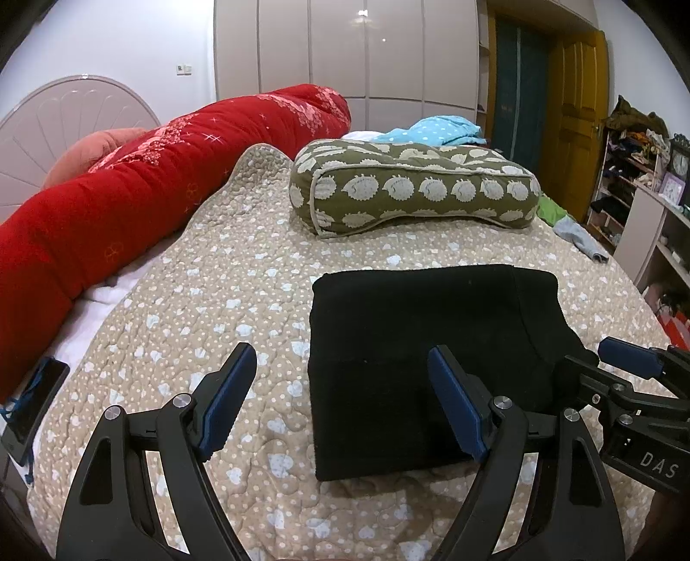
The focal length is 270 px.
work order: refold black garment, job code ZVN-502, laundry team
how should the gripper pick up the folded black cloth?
pinch an edge gently and lift slowly
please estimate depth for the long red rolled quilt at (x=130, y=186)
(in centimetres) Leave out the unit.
28.4
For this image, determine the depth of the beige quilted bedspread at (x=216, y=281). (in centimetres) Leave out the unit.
29.8
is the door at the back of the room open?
yes, it's open
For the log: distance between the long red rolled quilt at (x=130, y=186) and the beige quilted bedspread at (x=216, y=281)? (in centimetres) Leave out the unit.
21.8
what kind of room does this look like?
a bedroom
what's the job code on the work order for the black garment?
ZVN-502
